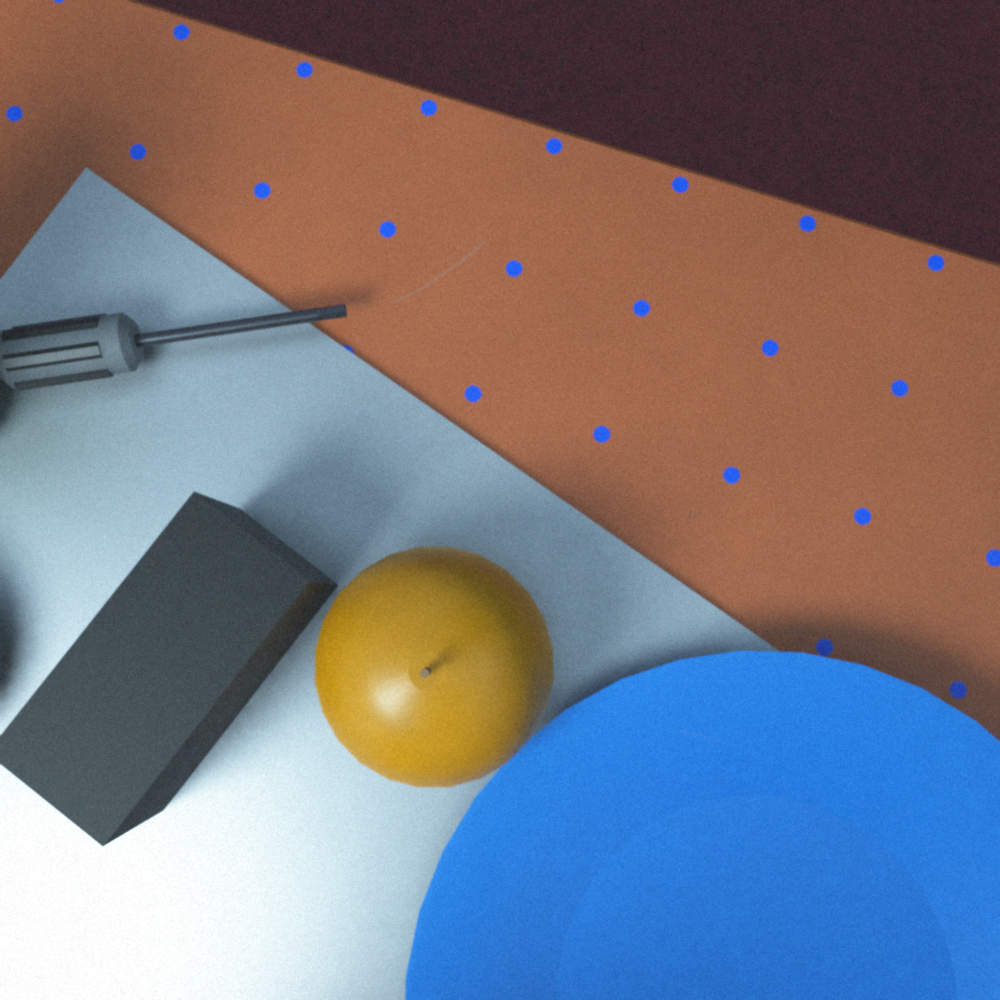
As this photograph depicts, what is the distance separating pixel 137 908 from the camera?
387mm

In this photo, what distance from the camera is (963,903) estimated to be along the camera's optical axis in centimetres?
37.9

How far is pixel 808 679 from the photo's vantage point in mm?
373

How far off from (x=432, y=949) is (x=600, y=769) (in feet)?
0.266

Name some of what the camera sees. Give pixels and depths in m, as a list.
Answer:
- block (163, 669): 0.336 m

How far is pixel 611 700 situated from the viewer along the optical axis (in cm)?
37.1

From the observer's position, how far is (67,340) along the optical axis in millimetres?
384

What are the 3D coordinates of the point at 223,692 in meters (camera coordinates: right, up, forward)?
(-0.084, -0.059, 0.336)

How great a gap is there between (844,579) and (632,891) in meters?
0.134

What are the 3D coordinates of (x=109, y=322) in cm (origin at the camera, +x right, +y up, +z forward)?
(-13.7, 6.2, 38.6)

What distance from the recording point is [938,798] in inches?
14.84

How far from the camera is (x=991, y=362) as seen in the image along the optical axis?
40.7 cm

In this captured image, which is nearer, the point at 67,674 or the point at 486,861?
the point at 67,674

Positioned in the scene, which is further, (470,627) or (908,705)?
(908,705)

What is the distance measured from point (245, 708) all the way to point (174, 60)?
246 millimetres

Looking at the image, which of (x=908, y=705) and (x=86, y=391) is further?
(x=86, y=391)

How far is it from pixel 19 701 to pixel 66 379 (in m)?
0.116

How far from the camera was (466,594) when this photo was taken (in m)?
0.333
